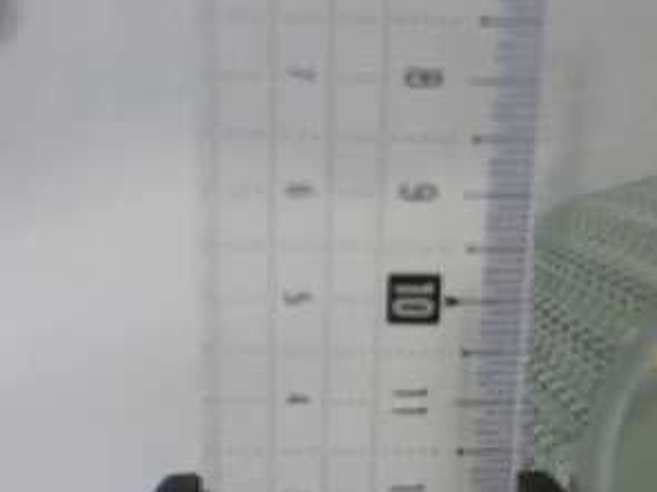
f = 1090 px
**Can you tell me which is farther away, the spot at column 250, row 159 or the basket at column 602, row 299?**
Comparing how far the spot at column 250, row 159 and the basket at column 602, row 299 are from the camera, the farther is the basket at column 602, row 299.

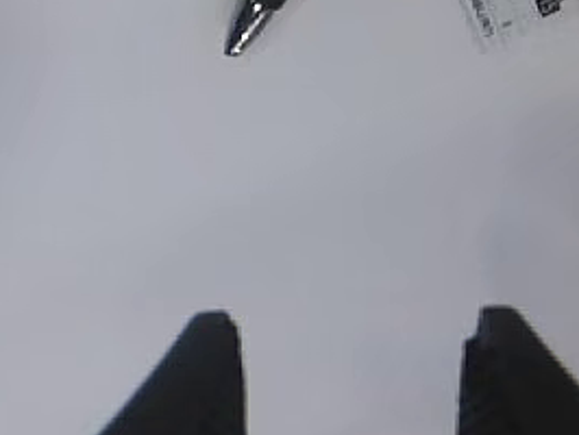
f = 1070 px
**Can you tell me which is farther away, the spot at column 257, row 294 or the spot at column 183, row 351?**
Comparing how far the spot at column 257, row 294 and the spot at column 183, row 351 are from the camera, the farther is the spot at column 257, row 294.

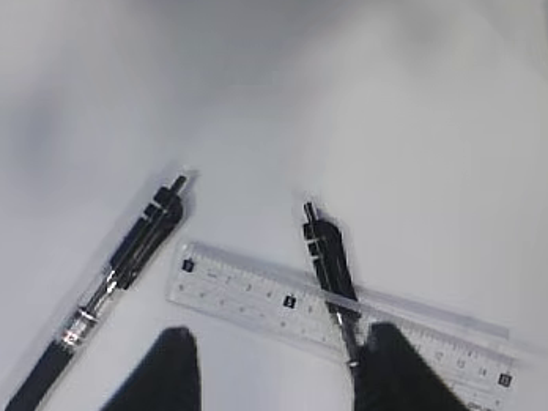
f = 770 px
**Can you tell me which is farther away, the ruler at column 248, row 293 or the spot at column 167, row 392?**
Comparing how far the ruler at column 248, row 293 and the spot at column 167, row 392 are from the camera, the farther is the ruler at column 248, row 293.

